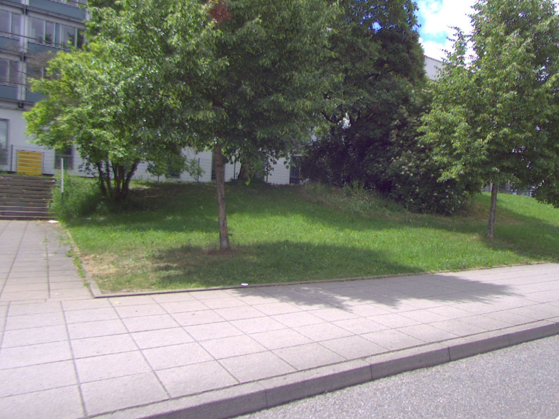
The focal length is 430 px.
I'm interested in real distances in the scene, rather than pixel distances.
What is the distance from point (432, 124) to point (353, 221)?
4.12 meters

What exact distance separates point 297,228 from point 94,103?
6.72 metres

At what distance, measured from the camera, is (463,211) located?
63.4 feet

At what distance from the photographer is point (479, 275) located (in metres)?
8.18

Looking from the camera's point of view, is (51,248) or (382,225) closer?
(51,248)

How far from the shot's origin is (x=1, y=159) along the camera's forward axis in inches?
1164

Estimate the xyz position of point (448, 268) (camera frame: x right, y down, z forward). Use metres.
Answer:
(3.55, 1.19, 8.84)

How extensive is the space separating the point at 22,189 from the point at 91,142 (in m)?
7.47

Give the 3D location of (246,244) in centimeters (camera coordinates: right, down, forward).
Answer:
(-72, 76, 969)

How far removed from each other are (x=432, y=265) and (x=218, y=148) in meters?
5.03

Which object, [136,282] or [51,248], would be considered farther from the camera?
[51,248]

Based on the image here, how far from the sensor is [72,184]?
753 inches

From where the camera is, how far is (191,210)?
1532 cm

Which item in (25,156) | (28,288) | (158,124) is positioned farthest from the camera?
(25,156)

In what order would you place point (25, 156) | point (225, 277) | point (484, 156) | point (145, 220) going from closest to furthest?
point (225, 277)
point (484, 156)
point (145, 220)
point (25, 156)

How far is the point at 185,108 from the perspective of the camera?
284 inches

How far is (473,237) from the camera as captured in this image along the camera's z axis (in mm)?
12817

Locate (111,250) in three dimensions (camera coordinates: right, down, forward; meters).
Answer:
(-3.37, 0.81, 9.00)

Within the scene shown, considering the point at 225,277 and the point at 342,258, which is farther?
the point at 342,258

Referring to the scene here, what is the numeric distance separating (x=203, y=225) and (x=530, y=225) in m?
13.5

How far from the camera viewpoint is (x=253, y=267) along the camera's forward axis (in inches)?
300

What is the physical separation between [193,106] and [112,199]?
31.7ft

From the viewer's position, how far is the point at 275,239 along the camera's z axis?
35.4 feet
